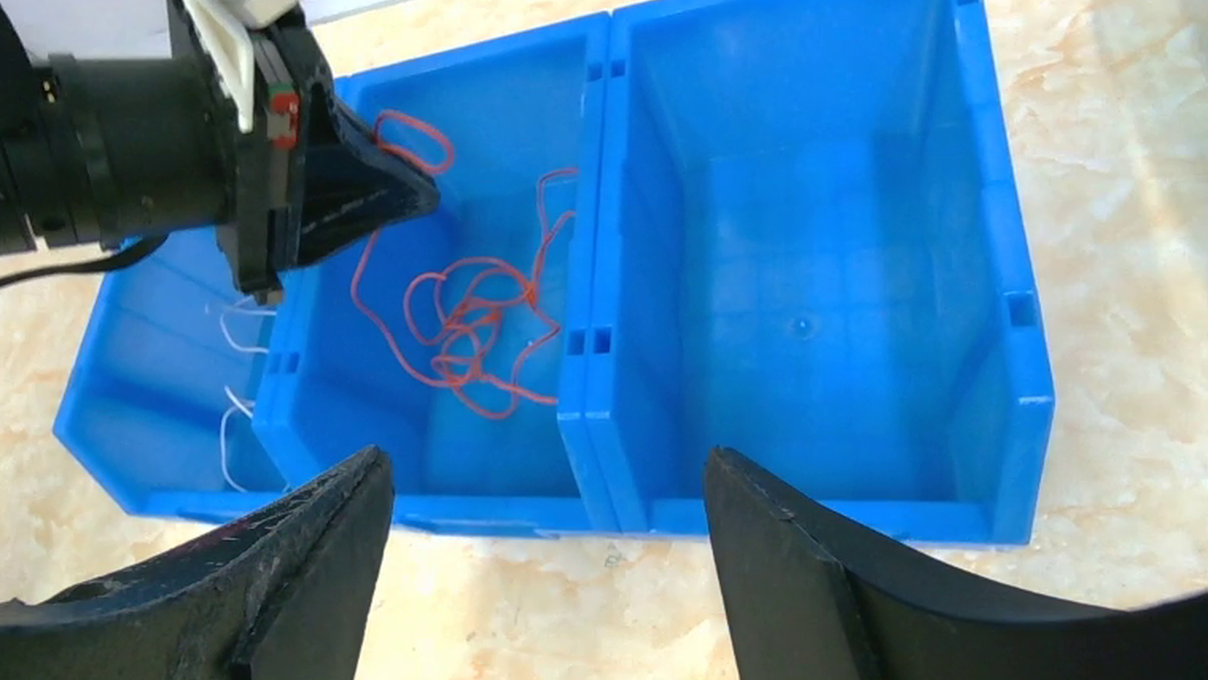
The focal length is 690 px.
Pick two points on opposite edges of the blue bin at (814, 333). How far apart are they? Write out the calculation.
Physical span ~ 15.1 cm
Edge pixels: (598, 250), (1029, 260)
Span in pixels = sqrt((1029 - 598)**2 + (260 - 250)**2) = 431 px
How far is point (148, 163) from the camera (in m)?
0.22
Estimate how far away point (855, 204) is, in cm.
36.7
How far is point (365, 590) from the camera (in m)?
0.13
